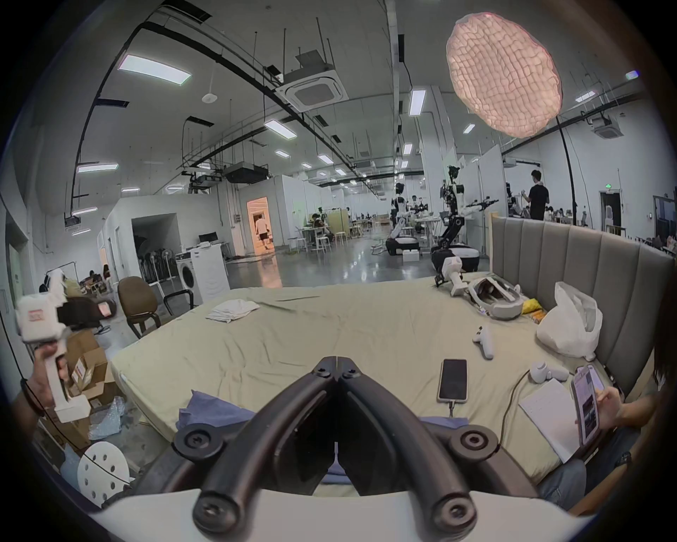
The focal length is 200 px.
1. camera to pixel x=445, y=387 distance pls
Give it in metres.
0.4 metres
2. For my depth test, please say which of pixel x=347, y=116 and pixel x=226, y=125 is the farther object.
[A] pixel x=347, y=116 [B] pixel x=226, y=125
A
3. pixel x=480, y=162 or pixel x=218, y=328 nearer to camera
[A] pixel x=480, y=162 [B] pixel x=218, y=328
B
4. Can you tell how far pixel x=352, y=162 is from the camera?
[A] 7.6 metres [B] 3.5 metres
A
5. Give the depth of pixel x=222, y=322 relative to the camera.
[A] 0.9 metres [B] 1.4 metres
A
6. Q: distance between pixel x=352, y=162 and pixel x=222, y=322?
[A] 3.8 metres [B] 8.3 metres
B
7. So how far is pixel x=480, y=162 from pixel x=445, y=387?
[A] 2.1 metres [B] 3.6 metres
B
8. What's the 3D distance pixel x=218, y=328 to pixel x=226, y=125?
[A] 7.5 metres [B] 11.9 metres
A
